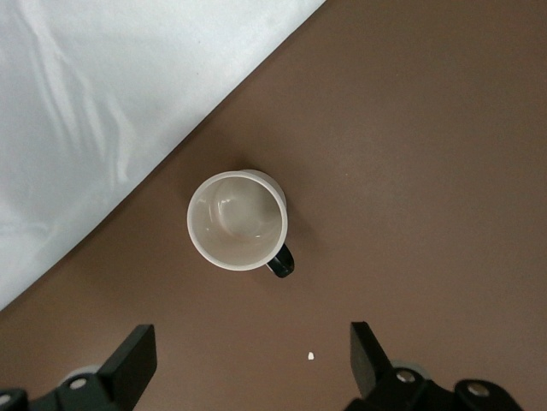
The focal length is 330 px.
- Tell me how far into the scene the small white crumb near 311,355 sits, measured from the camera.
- The small white crumb near 311,355 sits 16.7 in from the camera.
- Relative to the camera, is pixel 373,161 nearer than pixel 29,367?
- Yes
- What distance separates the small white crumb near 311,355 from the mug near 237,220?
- The distance of the small white crumb near 311,355 from the mug near 237,220 is about 7.9 in.
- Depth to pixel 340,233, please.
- The distance from the camera to pixel 340,233 is 15.5 in.
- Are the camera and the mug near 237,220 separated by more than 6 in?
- Yes
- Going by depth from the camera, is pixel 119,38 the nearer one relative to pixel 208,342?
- Yes
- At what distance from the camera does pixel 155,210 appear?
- From the look of it, pixel 155,210 is 15.9 in from the camera.
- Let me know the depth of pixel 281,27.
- The depth of pixel 281,27 is 14.0 in.
